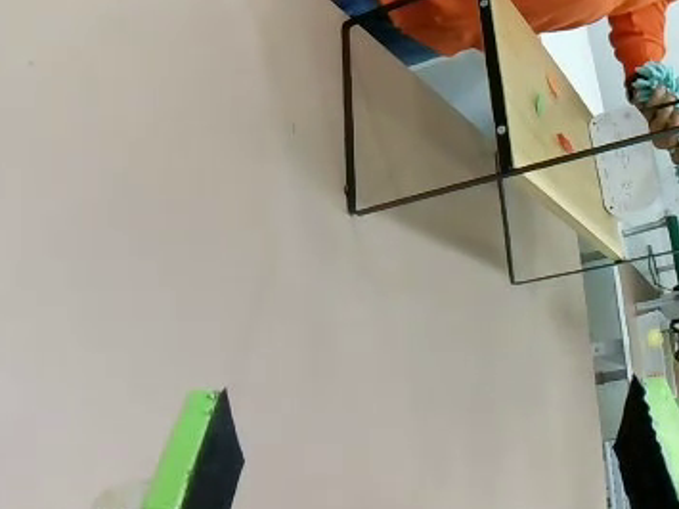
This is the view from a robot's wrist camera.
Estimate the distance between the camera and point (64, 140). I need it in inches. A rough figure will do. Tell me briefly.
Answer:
15 inches from the camera.
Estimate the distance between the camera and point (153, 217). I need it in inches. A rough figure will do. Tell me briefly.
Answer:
17 inches from the camera.
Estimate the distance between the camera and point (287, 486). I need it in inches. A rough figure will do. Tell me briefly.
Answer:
19 inches from the camera.
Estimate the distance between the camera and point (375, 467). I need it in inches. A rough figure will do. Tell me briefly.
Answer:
22 inches from the camera.
